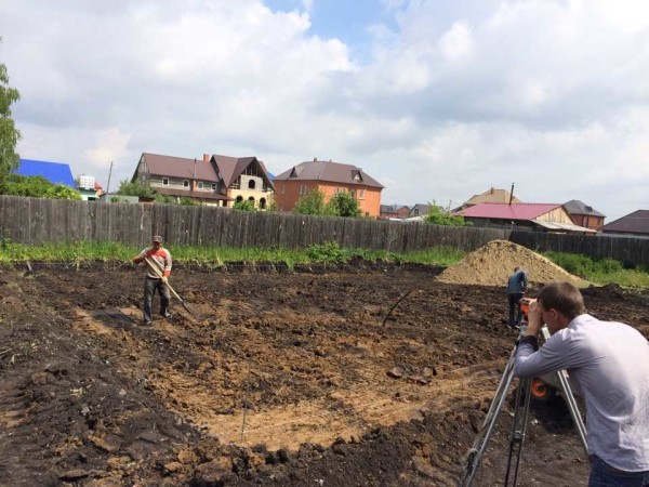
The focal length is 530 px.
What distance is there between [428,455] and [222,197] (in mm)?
63139

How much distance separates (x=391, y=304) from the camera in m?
13.4

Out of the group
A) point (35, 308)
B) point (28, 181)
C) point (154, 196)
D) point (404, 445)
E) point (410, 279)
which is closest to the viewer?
point (404, 445)

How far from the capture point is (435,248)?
27750mm

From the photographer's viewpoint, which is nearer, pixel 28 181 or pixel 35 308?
pixel 35 308

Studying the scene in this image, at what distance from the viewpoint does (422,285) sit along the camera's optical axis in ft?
59.4

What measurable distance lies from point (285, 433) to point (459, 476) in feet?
5.55

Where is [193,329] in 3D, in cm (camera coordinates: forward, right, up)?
(938, -231, -151)

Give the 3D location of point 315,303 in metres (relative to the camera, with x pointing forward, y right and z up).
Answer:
(12.96, -0.22, -1.46)

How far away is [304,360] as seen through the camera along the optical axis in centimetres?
789

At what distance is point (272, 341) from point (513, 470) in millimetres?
4805

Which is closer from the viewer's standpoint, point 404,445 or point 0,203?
point 404,445

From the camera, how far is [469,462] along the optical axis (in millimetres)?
3402

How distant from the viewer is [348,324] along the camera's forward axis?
421 inches

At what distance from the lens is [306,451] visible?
4582 millimetres

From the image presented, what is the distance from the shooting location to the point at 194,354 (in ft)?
25.8

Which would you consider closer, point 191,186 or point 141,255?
point 141,255

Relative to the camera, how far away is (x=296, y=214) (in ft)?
74.5

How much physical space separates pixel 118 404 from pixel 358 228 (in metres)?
20.2

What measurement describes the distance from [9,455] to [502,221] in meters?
54.0

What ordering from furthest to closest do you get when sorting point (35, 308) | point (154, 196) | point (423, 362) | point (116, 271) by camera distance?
point (154, 196)
point (116, 271)
point (35, 308)
point (423, 362)

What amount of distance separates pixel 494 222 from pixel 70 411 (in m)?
53.4

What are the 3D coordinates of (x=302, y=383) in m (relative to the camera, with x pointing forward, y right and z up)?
(6.85, -0.28, -1.80)
